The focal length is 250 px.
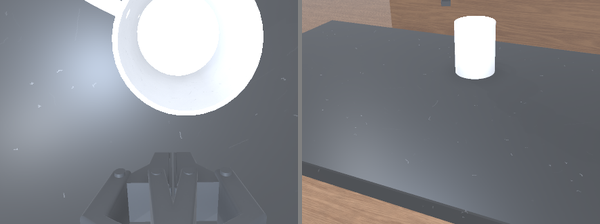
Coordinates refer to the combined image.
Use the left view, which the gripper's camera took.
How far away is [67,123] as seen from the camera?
0.28 m

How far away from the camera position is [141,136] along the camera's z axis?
0.28 metres

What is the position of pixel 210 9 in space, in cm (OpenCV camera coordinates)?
(5.9, -9.8, 22.6)

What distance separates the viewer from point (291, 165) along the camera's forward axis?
11.14 inches

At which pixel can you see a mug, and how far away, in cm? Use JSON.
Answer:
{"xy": [184, 36], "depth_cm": 23.7}

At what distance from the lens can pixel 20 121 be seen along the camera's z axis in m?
0.28

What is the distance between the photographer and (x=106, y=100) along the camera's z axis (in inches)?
10.59

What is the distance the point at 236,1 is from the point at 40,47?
194 mm

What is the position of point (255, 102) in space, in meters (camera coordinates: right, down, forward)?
(0.116, -0.010, 0.259)

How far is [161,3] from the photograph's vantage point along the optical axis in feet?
0.75

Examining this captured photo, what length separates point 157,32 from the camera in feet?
0.78

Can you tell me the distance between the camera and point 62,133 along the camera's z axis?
0.936 feet
